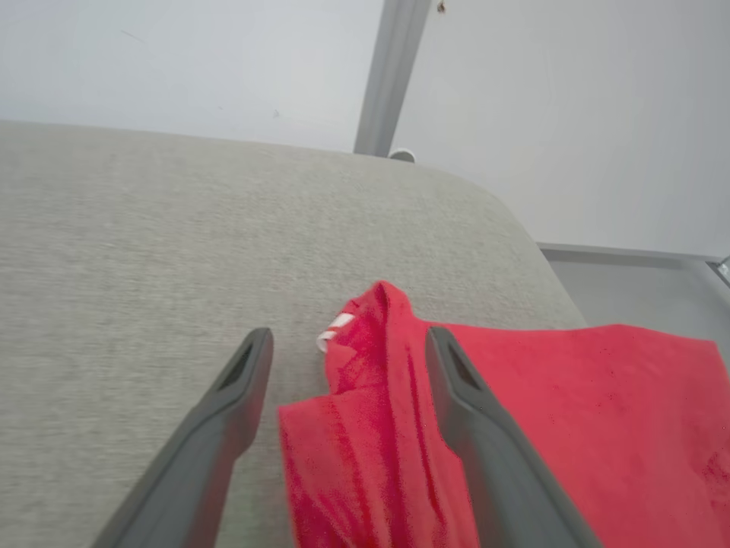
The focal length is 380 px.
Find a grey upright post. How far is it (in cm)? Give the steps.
Location: (389, 76)
Endpoints: (369, 71), (409, 80)
Size in the image = √((409 - 369)² + (80 - 71)²) = 41 px
True size ≈ 5.0 cm
Distance from the camera = focal length · true size / size in the image = 380 · 5.0 / 41 = 46.3 cm
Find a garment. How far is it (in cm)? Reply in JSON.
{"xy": [576, 426], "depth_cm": 16.2}
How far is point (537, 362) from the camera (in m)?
0.18
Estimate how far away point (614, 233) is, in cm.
84.5
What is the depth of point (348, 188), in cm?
29.5
